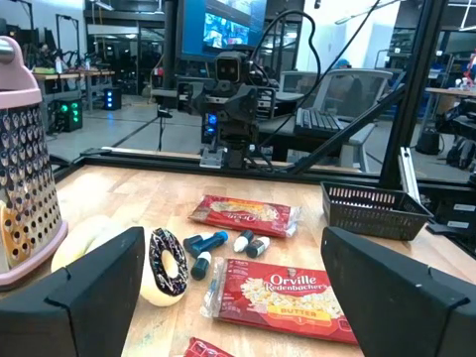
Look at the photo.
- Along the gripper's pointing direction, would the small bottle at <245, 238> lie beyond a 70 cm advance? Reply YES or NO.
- NO
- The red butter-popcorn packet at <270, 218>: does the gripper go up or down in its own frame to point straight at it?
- Down
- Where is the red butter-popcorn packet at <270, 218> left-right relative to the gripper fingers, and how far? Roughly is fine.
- Right: 10 cm
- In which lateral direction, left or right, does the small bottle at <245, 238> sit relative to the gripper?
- Right
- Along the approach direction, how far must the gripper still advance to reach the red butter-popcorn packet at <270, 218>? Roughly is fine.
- About 38 cm
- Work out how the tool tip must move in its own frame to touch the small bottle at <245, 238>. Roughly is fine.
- Right: 5 cm; down: 18 cm; forward: 31 cm
